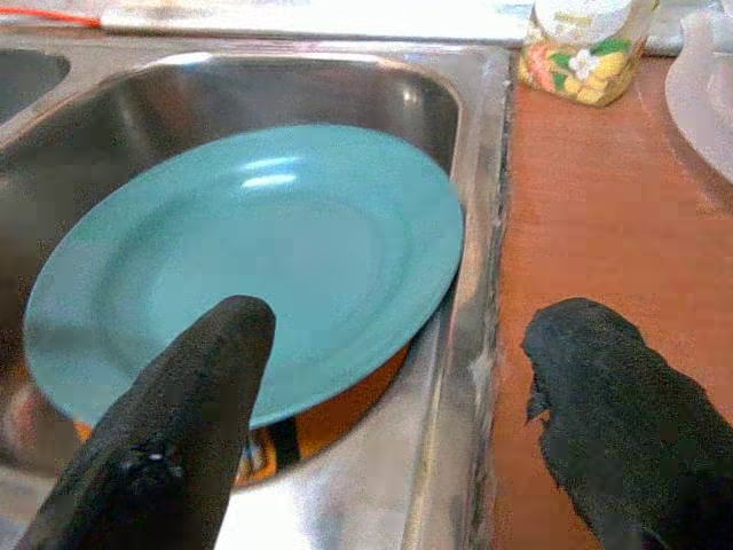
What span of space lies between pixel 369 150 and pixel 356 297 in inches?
4.53

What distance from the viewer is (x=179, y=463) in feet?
0.202

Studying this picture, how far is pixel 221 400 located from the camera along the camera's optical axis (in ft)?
0.244

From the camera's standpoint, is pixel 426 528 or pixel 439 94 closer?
pixel 426 528

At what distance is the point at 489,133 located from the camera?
30.9cm

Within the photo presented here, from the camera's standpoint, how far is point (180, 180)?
32.1 cm

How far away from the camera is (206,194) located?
0.321 meters

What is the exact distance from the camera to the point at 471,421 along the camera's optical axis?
0.549ft

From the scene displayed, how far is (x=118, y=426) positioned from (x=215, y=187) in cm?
28.1

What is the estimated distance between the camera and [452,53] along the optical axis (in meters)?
0.397

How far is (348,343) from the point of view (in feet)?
0.679

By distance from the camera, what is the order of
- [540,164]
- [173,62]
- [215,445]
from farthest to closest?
1. [173,62]
2. [540,164]
3. [215,445]

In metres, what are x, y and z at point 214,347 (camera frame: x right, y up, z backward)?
(-0.026, -0.013, -0.080)

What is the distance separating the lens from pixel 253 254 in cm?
27.9

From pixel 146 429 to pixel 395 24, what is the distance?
1.475ft

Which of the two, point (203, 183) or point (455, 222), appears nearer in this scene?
point (455, 222)

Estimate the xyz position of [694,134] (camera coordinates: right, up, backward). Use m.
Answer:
(0.197, 0.082, -0.274)

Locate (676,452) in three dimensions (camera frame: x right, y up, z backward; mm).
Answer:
(42, -24, -61)

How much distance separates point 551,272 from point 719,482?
17.8 centimetres

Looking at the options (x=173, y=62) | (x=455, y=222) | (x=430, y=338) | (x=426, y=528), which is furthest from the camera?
(x=173, y=62)

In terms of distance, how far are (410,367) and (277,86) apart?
35.2 centimetres

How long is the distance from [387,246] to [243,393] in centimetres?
18.0

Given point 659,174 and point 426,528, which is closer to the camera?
point 426,528
